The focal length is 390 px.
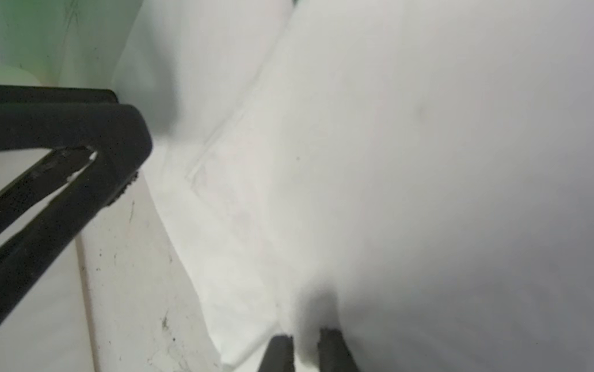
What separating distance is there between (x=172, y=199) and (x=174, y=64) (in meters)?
0.046

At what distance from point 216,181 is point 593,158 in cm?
9.0

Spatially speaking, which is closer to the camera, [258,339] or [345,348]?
[345,348]

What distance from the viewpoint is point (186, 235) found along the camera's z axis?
0.462 ft

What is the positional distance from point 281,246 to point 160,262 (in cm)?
8.2

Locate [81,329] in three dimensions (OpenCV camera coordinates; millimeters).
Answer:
(-128, 78, 246)

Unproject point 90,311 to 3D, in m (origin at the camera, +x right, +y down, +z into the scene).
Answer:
(-0.125, 0.069, 0.248)

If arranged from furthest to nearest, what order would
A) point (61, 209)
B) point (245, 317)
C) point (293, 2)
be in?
point (245, 317)
point (61, 209)
point (293, 2)

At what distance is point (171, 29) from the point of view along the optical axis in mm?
118

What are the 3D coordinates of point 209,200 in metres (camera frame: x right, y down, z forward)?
(-0.027, 0.004, 0.122)

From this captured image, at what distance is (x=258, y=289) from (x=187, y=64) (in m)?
0.066

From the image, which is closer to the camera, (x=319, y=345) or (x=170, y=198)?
(x=319, y=345)

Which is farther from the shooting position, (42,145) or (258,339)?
(258,339)

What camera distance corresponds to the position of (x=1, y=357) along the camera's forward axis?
21.0 cm

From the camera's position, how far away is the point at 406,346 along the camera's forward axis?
86 mm

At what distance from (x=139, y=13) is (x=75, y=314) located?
18.2 centimetres

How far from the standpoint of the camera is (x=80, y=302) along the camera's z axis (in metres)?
0.242

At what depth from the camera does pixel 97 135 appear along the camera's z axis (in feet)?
0.347

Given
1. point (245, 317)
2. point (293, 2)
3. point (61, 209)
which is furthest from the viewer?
point (245, 317)

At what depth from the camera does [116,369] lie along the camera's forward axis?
23.6 cm

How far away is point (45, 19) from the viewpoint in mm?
201

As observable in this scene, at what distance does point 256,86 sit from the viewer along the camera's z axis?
0.308 feet

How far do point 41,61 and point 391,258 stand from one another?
0.230 metres
